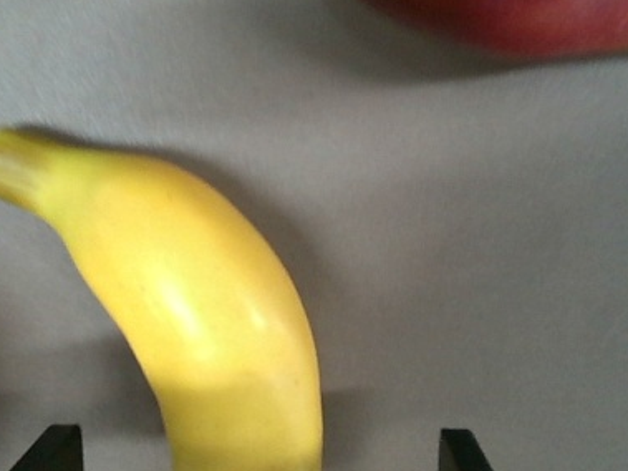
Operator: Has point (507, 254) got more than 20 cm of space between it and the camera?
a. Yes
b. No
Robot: b
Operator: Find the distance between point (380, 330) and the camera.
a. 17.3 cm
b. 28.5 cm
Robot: a
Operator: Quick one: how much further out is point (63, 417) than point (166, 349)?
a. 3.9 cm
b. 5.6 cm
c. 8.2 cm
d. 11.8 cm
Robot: a
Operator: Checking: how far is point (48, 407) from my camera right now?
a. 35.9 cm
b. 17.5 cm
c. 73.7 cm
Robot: b
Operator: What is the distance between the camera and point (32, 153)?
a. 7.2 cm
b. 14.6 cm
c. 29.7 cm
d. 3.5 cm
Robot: b
